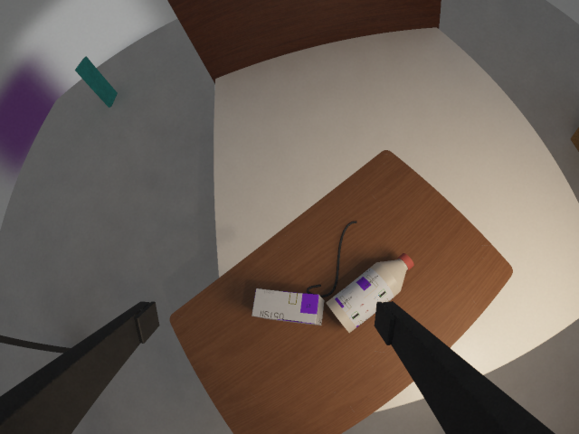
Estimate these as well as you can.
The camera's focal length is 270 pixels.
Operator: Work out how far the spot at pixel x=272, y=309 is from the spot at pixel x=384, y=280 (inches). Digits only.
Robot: 7.3
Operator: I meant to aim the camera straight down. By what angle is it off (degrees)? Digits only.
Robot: 29
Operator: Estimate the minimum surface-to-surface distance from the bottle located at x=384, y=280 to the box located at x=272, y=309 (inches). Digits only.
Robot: 0.3
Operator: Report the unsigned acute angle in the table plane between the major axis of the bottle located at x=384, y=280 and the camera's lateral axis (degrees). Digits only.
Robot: 35
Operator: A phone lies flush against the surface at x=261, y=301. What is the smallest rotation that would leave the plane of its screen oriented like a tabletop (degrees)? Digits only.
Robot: 0
